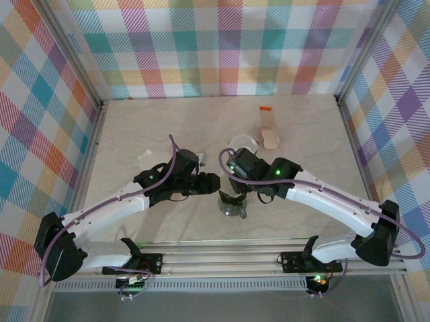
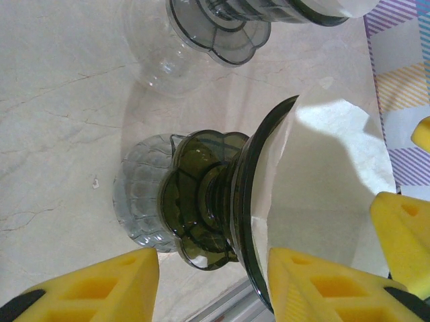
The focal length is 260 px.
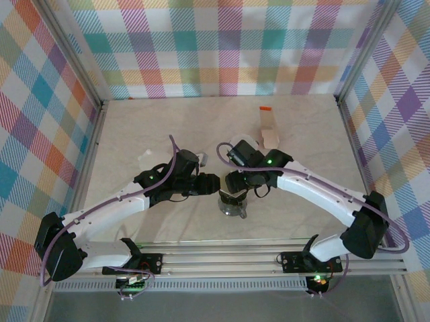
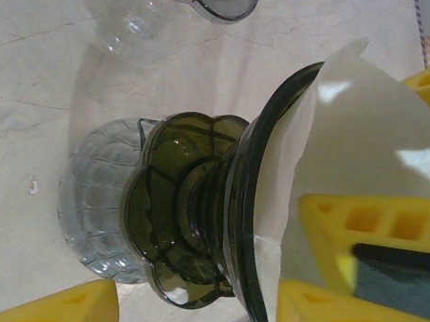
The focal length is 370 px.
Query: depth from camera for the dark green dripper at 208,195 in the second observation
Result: Around 16.8cm.
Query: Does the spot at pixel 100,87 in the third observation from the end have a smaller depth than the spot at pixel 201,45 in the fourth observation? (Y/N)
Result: Y.
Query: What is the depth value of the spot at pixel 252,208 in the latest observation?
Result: Around 9.5cm.
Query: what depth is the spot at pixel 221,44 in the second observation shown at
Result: Around 18.5cm.
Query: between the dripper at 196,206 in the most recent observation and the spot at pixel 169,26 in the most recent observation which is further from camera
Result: The spot at pixel 169,26 in the most recent observation.
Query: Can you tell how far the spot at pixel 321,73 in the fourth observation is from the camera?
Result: Around 10.3cm.
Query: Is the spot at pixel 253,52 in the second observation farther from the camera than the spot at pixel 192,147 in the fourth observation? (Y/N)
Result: Y.
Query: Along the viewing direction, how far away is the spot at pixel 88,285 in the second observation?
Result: Around 7.0cm.
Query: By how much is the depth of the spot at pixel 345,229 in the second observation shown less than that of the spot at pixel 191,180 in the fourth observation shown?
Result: 5.1cm.
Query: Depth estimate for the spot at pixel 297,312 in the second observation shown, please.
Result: Around 6.4cm.
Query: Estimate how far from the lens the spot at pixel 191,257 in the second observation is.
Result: Around 16.5cm.
